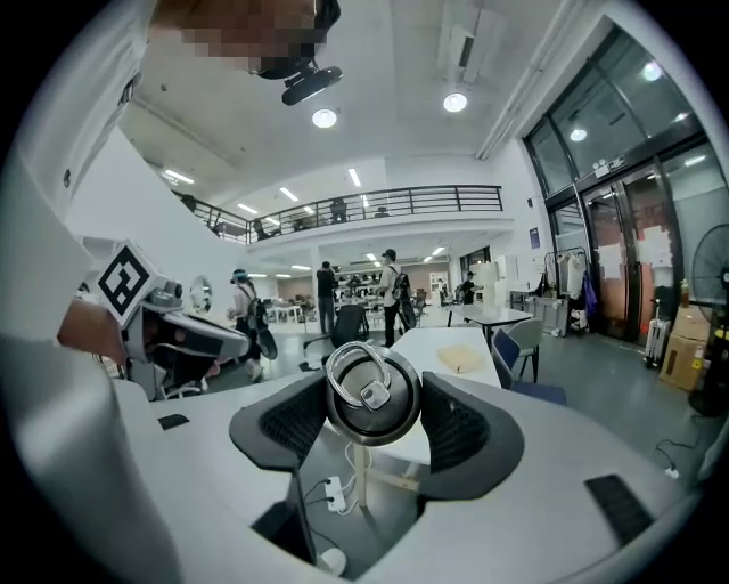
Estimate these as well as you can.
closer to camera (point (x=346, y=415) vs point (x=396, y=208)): point (x=346, y=415)
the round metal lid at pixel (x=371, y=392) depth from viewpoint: 0.08 metres
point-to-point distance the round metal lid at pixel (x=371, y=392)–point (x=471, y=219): 5.02 metres
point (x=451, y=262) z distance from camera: 5.20 metres
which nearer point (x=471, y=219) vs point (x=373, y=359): point (x=373, y=359)
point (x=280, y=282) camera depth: 5.38 metres
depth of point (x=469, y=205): 4.01 metres
